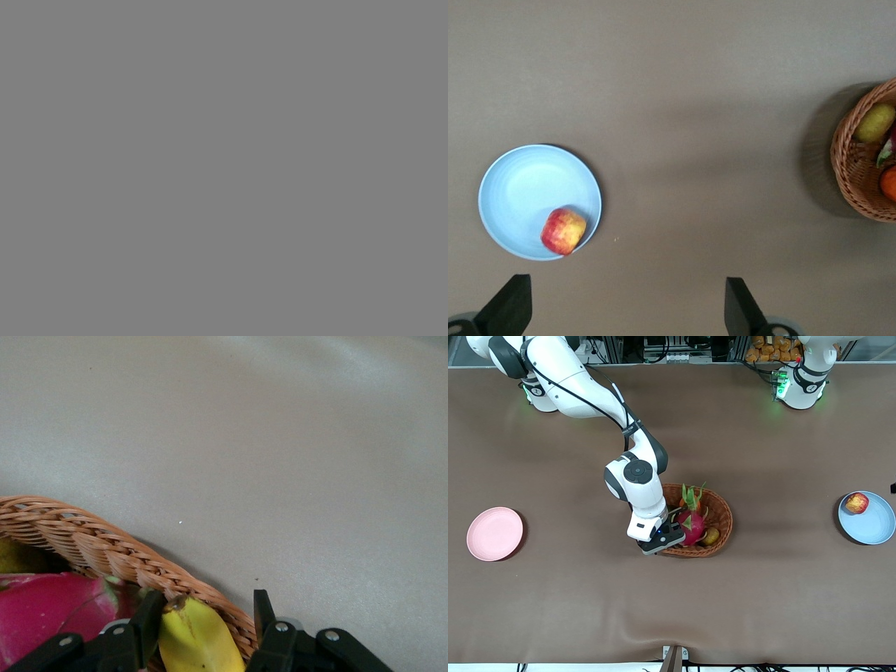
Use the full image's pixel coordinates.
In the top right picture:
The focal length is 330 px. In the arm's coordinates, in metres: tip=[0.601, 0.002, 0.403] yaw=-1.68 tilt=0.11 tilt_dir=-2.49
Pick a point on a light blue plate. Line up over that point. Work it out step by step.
Light blue plate: pixel (521, 188)
Spot straight below the gripper: (625, 169)
Error right in the image ≈ -0.176 m
Error up in the image ≈ -0.026 m
Image right, in the arm's axes = (cos(yaw), sin(yaw)) = (cos(-1.68), sin(-1.68)) = (-0.109, -0.994)
Image up, in the arm's axes = (-sin(yaw), cos(yaw)) = (0.994, -0.109)
Move = error right × image right + error up × image up = -0.176 × (-0.109, -0.994) + (-0.026) × (0.994, -0.109) = (-0.007, 0.178) m
Target = tip + move = (0.601, 0.002) + (-0.007, 0.178) = (0.594, 0.180) m
Distance to move = √((-0.007)² + 0.178²) = 0.178 m
Lined up already (within 0.02 m)? 0.178 ≥ 0.02, so no
